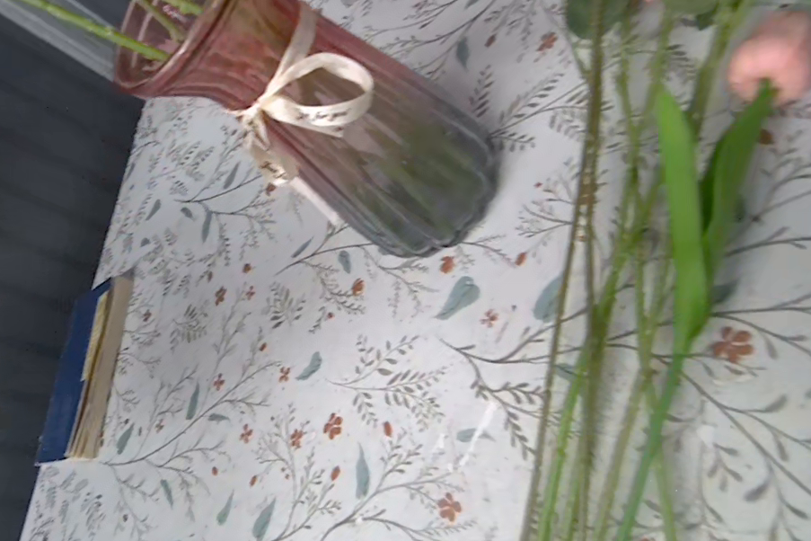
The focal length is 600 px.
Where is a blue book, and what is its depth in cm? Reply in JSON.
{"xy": [71, 439], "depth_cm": 60.9}
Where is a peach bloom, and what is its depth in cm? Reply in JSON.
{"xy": [777, 54], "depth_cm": 26.7}
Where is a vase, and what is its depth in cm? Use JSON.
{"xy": [406, 170], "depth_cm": 33.9}
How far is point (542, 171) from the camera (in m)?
0.370
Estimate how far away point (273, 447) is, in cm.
44.7
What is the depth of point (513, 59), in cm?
41.7
